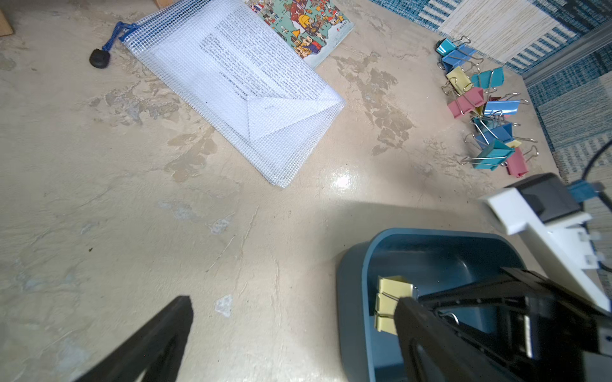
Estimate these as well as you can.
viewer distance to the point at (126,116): 21.5 centimeters
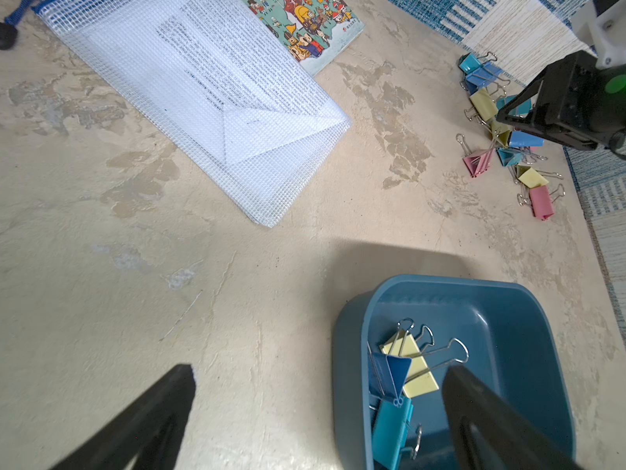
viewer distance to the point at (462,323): 30.7 centimeters
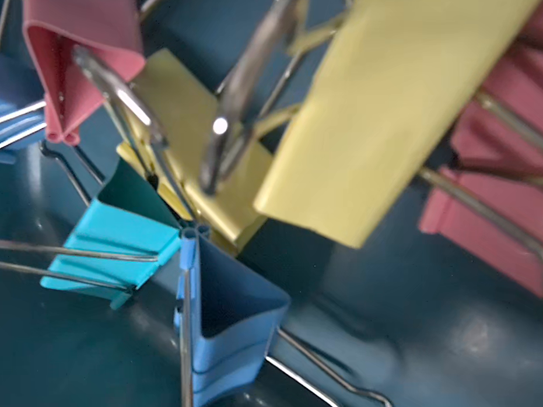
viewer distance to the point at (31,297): 13.7 centimeters
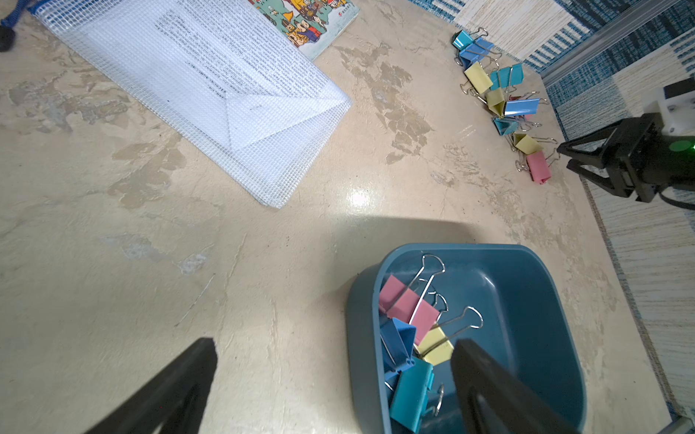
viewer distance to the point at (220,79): 22.9 centimeters
